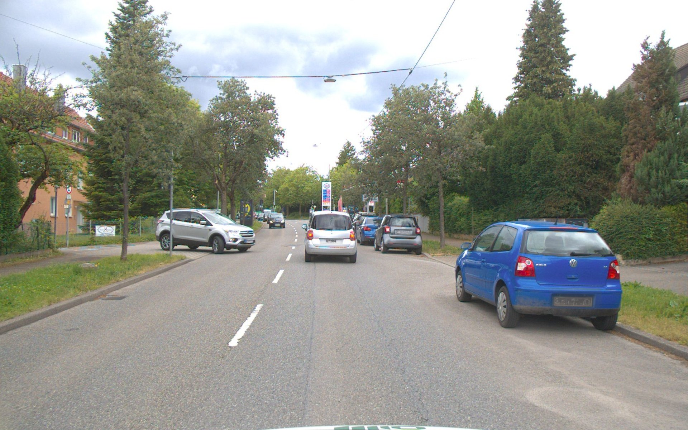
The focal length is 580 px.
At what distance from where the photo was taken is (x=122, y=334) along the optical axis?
7.52m

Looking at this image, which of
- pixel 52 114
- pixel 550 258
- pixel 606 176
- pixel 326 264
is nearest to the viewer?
pixel 550 258

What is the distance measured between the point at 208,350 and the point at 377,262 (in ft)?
40.3

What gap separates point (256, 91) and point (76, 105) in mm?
24205

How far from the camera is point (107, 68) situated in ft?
55.4

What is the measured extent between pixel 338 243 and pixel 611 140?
40.0 ft

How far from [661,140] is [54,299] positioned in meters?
16.6

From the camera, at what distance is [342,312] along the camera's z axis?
8823 millimetres

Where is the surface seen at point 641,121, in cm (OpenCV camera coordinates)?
(905, -266, 1793)

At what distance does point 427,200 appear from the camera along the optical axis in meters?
40.6

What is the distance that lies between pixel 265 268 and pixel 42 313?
295 inches

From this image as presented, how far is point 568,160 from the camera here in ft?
73.5

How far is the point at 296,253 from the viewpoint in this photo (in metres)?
21.7

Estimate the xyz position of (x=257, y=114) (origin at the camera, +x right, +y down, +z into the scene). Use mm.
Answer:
(-6401, -6409, 40038)

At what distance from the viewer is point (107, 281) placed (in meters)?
12.2

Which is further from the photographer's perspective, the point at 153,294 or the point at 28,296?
the point at 153,294

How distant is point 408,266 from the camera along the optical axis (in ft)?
56.7

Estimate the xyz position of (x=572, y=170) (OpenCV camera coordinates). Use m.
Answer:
(8.76, -1.53, 22.75)

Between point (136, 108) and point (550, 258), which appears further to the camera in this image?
point (136, 108)

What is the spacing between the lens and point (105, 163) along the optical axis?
36331 mm

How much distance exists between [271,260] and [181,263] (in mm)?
2778

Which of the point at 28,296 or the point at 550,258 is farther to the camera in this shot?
the point at 28,296

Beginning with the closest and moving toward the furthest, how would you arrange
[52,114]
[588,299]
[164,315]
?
[588,299] → [164,315] → [52,114]
